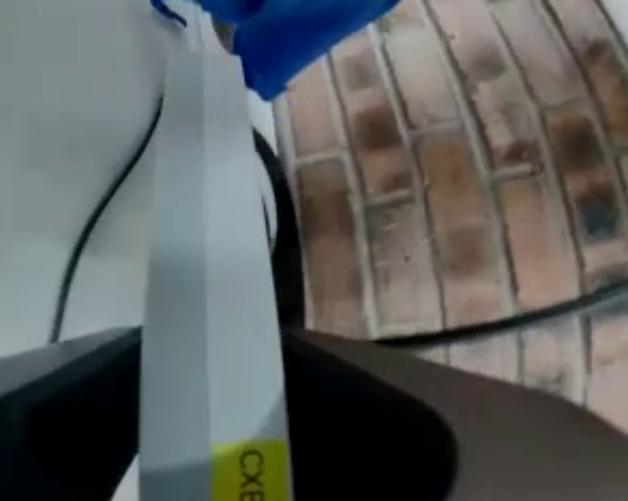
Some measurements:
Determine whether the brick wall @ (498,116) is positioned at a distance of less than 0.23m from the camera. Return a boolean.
False
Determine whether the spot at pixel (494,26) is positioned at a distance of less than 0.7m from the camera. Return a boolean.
True
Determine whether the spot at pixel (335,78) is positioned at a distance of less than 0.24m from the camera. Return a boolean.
False
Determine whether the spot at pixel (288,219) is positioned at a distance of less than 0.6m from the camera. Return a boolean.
True
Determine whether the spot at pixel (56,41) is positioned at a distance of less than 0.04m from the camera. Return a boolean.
False
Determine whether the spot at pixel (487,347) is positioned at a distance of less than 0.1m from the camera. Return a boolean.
False
